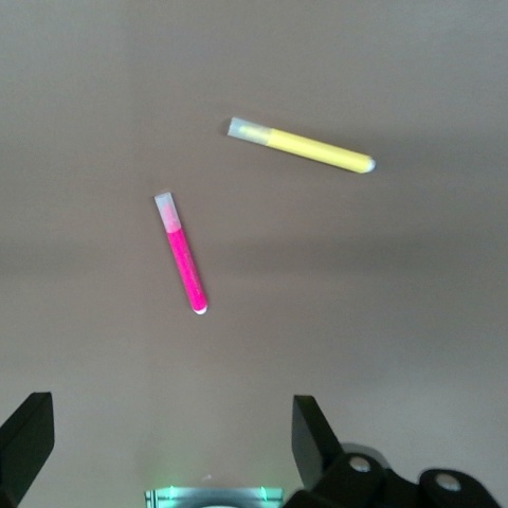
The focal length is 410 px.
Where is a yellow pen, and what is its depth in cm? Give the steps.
Pixel: (248, 131)
Edge pixels: (230, 126), (374, 167)
Apparent span = sqrt((374 - 230)^2 + (167 - 126)^2) = 150 px
True span ≈ 13.2 cm
Distance = focal length * true span / apparent span = 410 * 13.2 / 150 = 36.1 cm
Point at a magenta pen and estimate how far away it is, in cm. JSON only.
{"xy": [163, 200], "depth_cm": 38.0}
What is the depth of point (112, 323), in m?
0.445
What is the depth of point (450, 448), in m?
0.536
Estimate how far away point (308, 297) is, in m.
0.430
